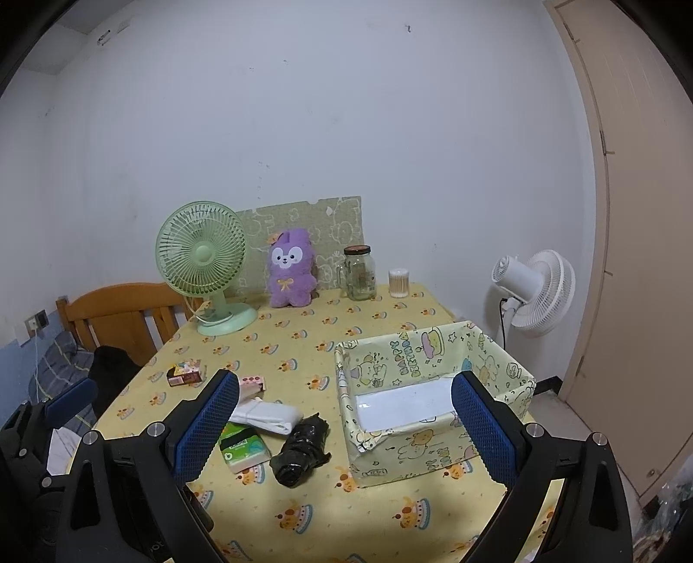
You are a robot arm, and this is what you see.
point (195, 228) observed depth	500 mm
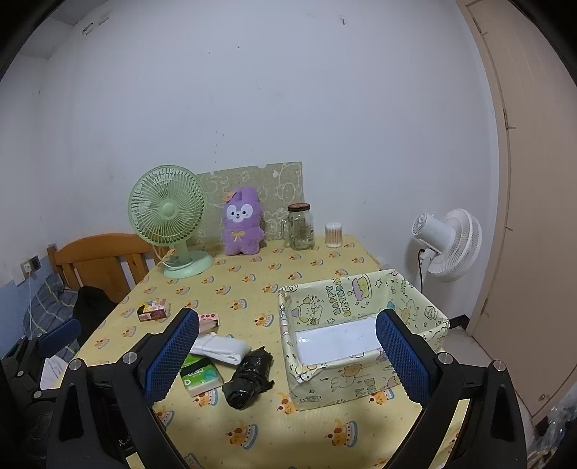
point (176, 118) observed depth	656 mm
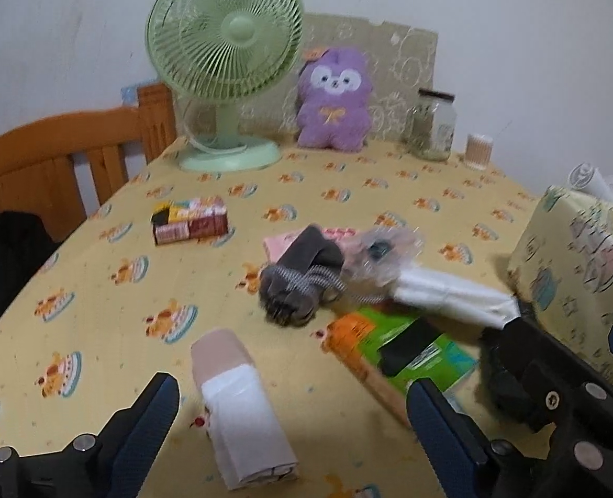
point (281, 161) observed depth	518 mm
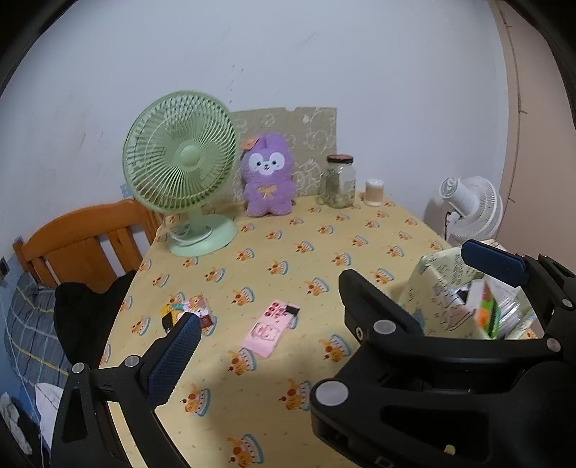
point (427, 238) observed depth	458 mm
